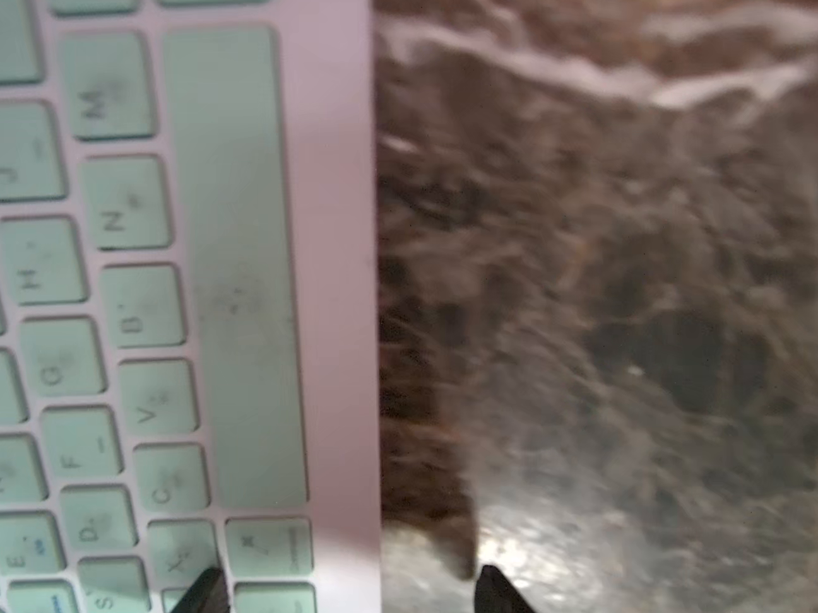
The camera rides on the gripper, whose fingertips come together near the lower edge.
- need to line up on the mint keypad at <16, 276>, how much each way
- left 0.061 m and up 0.064 m
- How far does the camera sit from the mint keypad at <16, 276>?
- 0.078 m
